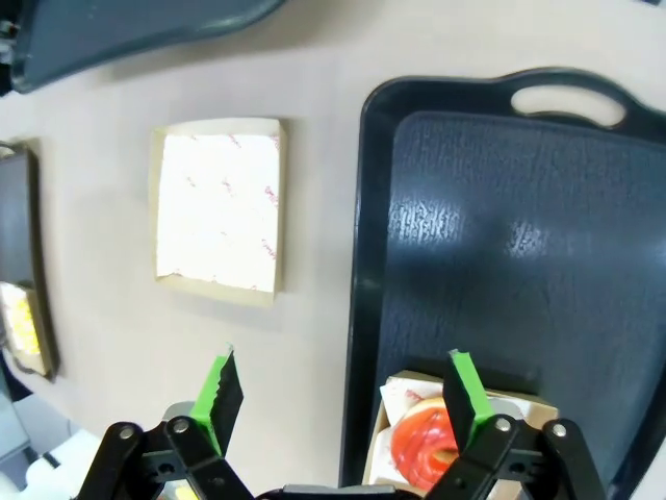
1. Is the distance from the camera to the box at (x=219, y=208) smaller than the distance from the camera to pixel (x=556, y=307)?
no
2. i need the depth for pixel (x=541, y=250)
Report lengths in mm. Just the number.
239
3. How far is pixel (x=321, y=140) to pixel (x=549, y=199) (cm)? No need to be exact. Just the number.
18
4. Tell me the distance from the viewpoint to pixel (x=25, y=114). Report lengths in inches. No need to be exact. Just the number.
17
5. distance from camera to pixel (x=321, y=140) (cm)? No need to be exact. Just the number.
28
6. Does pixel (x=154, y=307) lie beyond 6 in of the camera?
yes
